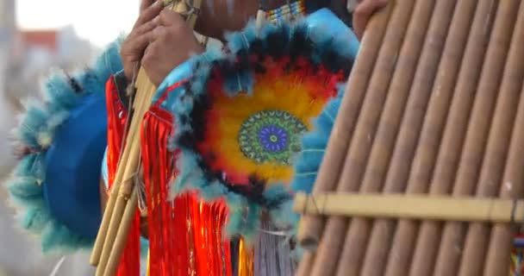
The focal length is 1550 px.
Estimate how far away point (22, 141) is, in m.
2.628
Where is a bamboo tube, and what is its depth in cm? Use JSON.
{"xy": [114, 195], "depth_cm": 236.0}
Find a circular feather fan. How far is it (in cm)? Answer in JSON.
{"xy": [257, 114], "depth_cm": 222.4}
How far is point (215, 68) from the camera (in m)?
2.214
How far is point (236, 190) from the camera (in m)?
2.177
